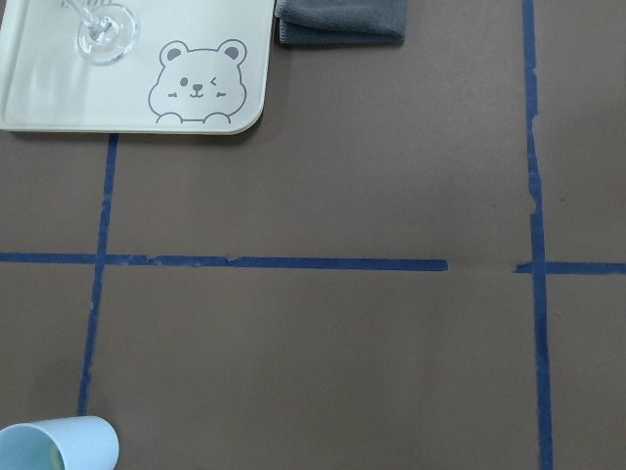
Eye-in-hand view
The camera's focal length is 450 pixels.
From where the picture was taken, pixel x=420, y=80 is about forty-two centimetres away.
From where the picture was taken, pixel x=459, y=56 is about forty-one centimetres away.
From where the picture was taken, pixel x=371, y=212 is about forty centimetres away.
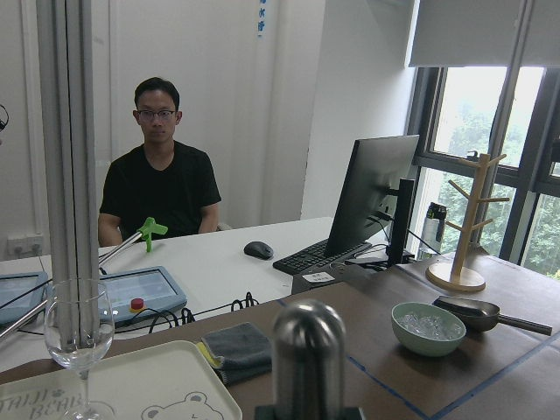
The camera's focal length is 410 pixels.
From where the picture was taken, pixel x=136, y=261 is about one hundred twenty-six centimetres away.
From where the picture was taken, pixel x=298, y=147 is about two hundred fifty-one centimetres away.
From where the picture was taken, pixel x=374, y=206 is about one hundred twenty centimetres away.
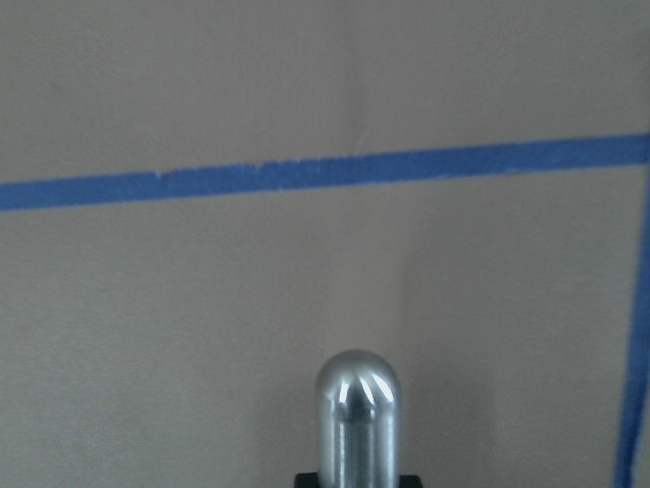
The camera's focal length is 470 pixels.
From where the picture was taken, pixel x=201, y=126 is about sixteen centimetres away.
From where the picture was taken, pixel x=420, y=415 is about eighteen centimetres away.
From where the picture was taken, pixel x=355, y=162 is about sixteen centimetres away.
